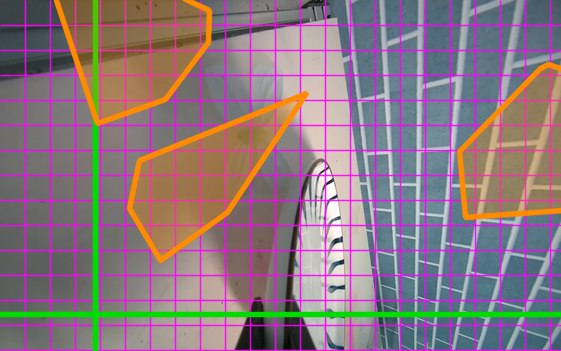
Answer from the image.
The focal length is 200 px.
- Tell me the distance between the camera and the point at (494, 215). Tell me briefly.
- Looks like 311 mm.
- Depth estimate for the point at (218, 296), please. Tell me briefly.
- It's roughly 136 mm from the lens.
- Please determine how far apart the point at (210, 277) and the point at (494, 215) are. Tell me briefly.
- Approximately 432 mm.
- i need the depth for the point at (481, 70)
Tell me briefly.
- Estimated at 239 mm.
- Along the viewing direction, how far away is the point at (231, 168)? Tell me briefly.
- The depth is 141 mm.
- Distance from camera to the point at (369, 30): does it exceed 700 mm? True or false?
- False
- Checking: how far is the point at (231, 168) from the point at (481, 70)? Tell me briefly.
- Somewhere around 324 mm.
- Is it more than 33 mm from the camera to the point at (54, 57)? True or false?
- True
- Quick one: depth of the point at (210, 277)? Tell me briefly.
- Its depth is about 131 mm.
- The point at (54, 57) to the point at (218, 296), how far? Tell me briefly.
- 141 mm
